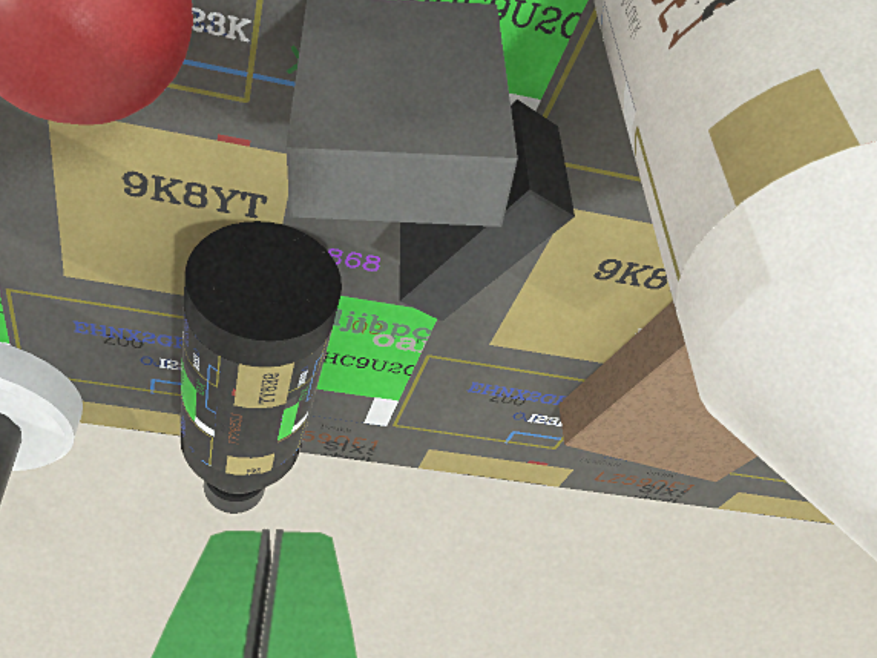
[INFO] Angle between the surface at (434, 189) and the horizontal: 0 deg
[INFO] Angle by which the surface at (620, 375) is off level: 90 deg
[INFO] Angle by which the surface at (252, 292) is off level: 90 deg
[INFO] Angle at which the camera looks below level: 38 deg
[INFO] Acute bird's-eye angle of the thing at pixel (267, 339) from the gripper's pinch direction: 80 deg
